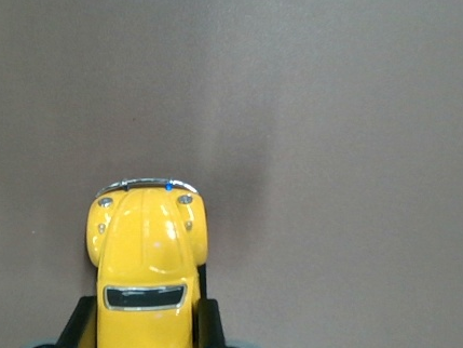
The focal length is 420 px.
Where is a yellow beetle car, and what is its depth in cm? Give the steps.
Location: (148, 222)
Opposite edges: (98, 303), (196, 303)
Size in pixels = 196 - 98 = 98 px
Actual size ≈ 3.5 cm
Depth = focal length * actual size / size in pixels = 420 * 3.5 / 98 = 15.0 cm
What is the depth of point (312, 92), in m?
0.175
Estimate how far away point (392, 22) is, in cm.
17.5
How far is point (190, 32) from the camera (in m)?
0.174
